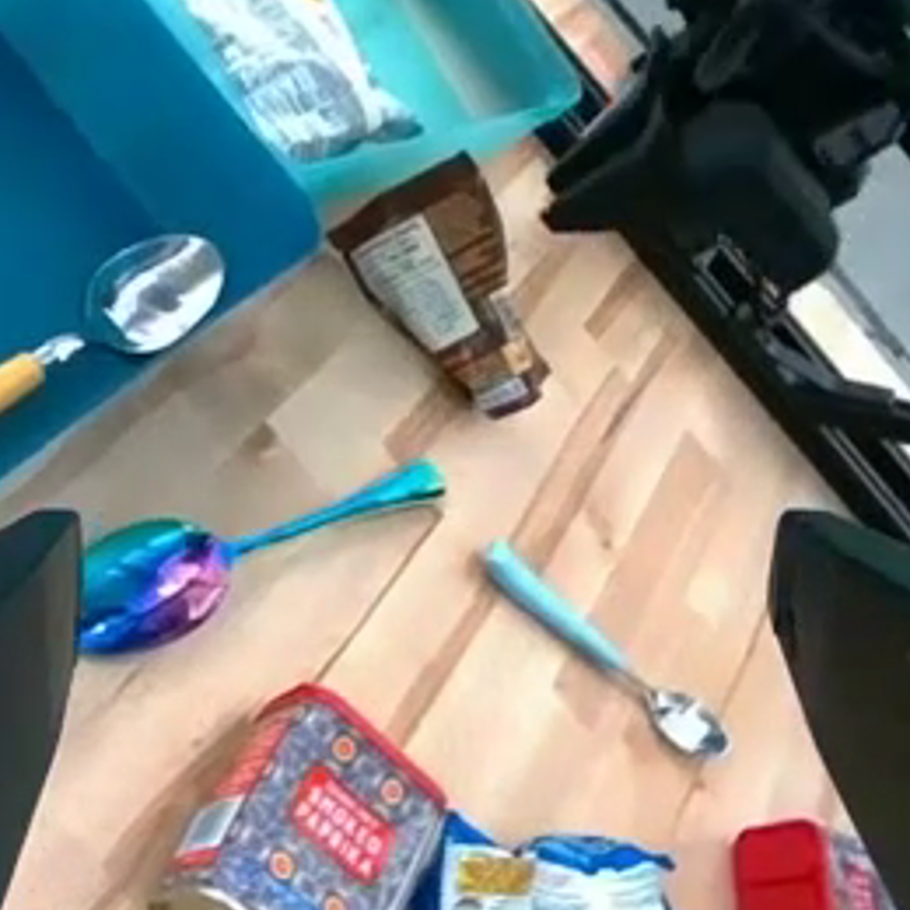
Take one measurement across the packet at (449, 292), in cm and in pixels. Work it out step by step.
Physical size ≈ 12.2 cm
Endpoints: (396, 185), (510, 414)
Size in the image = √((510 - 396)² + (414 - 185)²) = 256 px
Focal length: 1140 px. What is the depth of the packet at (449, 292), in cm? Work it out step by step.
Distance = focal length × physical size / size in the image = 1140 × 12.2 / 256 = 54.3 cm
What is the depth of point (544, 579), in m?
0.533
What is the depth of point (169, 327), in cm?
44.6
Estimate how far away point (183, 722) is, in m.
0.395
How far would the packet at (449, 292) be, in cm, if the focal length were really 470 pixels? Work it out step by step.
Distance = focal length × physical size / size in the image = 470 × 12.2 / 256 = 22.4 cm
